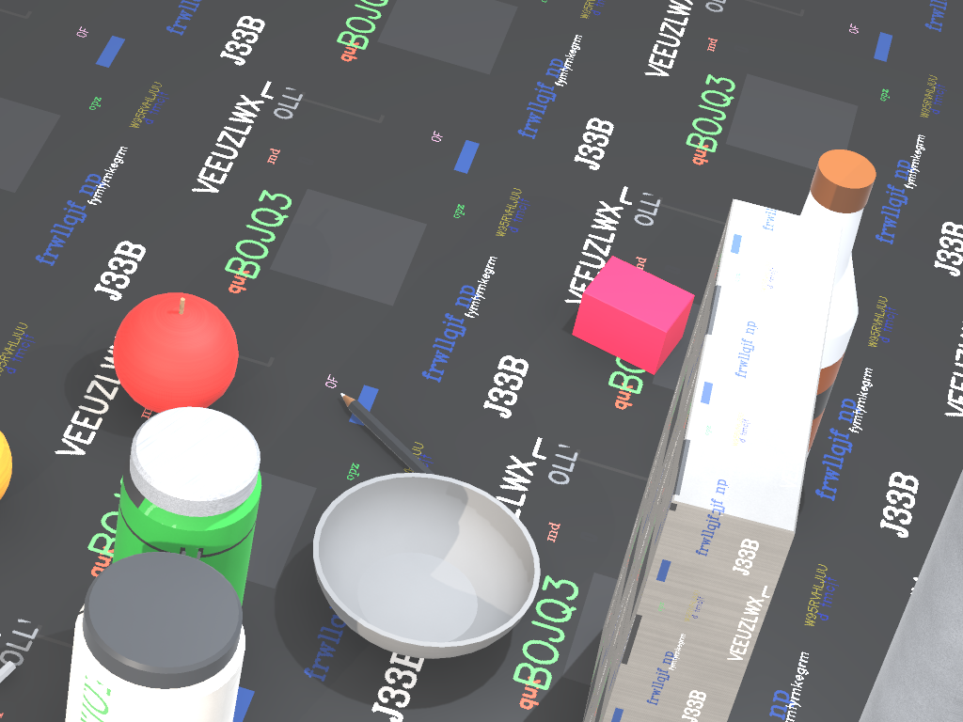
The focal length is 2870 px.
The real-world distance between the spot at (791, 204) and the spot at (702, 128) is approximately 0.08 meters.
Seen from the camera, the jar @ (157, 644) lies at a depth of 1.30 meters.
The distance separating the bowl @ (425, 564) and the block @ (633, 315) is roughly 0.21 meters.
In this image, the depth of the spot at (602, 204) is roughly 1.77 meters.
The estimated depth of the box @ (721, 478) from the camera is 1.18 meters.
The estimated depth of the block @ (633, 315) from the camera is 1.65 meters.
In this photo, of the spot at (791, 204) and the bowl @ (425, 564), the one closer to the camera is the bowl @ (425, 564).
